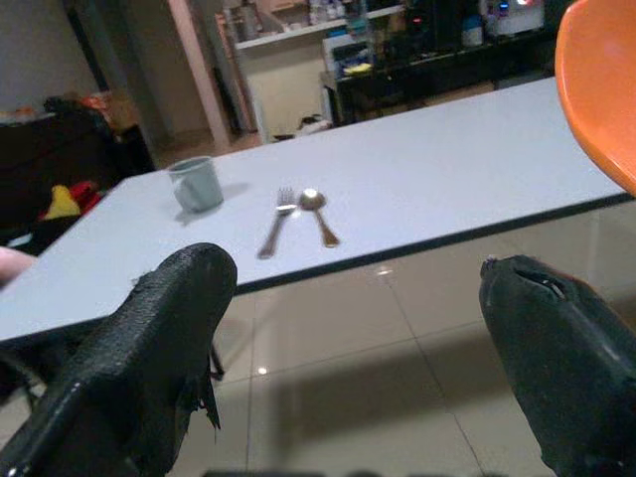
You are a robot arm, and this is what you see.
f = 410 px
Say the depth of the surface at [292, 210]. Approximately 57.6 cm.
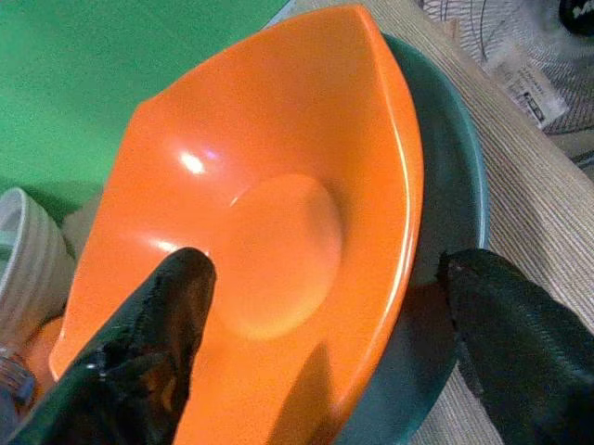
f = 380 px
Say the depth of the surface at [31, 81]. Approximately 26.4 cm.
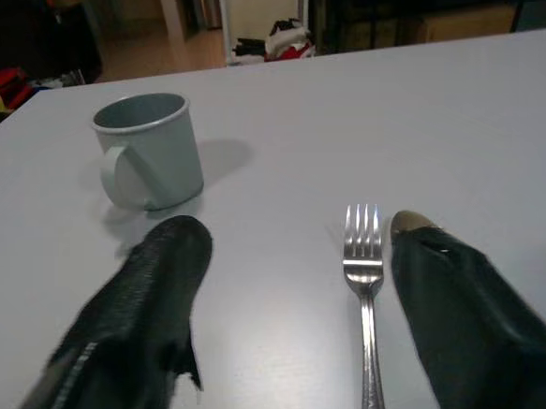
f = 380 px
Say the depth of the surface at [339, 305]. Approximately 23.1 cm.
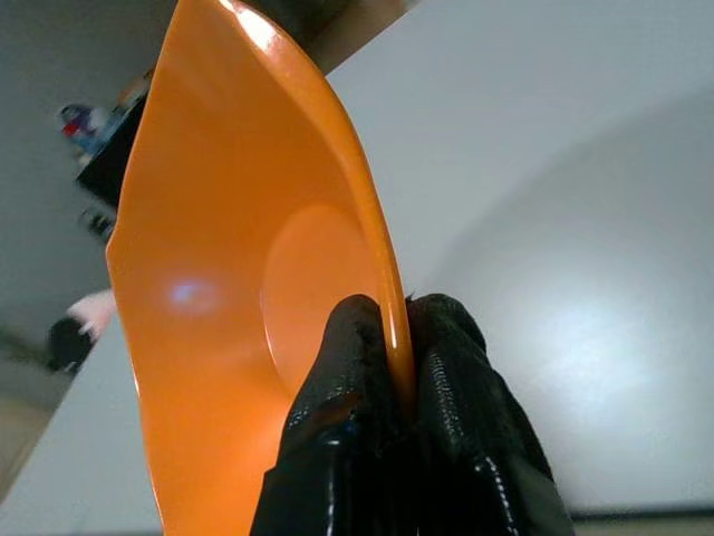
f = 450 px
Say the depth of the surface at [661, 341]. Approximately 17.3 cm.
